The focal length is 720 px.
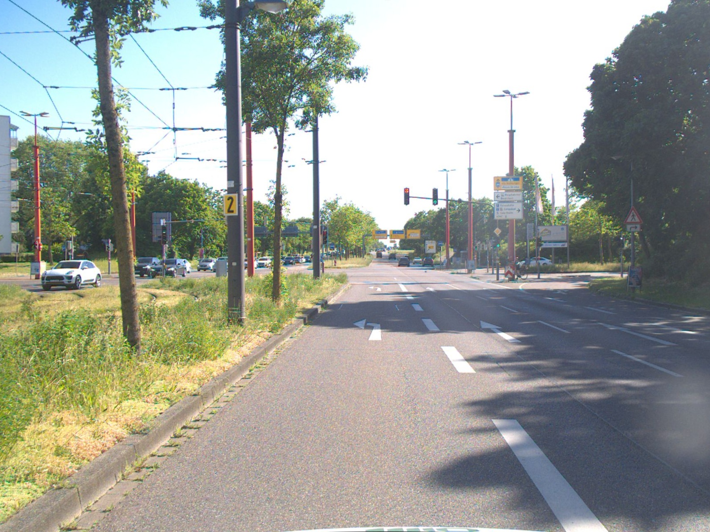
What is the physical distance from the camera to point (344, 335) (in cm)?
1467

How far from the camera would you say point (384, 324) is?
56.7 feet

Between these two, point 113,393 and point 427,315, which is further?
point 427,315

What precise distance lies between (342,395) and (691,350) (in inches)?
299

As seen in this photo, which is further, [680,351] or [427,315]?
[427,315]

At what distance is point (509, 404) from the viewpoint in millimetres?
7681

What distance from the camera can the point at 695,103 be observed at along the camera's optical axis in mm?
27209

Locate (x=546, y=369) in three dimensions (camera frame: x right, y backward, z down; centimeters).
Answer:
(281, -1041, 144)

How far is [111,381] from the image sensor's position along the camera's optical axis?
273 inches

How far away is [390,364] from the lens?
35.0 feet

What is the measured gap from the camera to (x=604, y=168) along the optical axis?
37838mm

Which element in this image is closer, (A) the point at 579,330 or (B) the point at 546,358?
(B) the point at 546,358

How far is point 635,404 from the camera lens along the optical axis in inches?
307

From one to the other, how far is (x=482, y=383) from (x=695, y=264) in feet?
84.2

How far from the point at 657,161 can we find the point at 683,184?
1.35 m

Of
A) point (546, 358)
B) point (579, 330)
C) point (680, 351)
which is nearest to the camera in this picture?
point (546, 358)

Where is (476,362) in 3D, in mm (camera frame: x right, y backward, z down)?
(1864, -10947, 1422)

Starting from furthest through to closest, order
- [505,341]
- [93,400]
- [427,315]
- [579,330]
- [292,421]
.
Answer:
[427,315] → [579,330] → [505,341] → [292,421] → [93,400]

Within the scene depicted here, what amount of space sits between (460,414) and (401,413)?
1.99 feet

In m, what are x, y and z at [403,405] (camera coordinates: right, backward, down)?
(0.52, -7.63, 1.42)

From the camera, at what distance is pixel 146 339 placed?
940 centimetres

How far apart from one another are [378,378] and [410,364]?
1.35m

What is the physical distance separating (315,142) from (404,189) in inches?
749
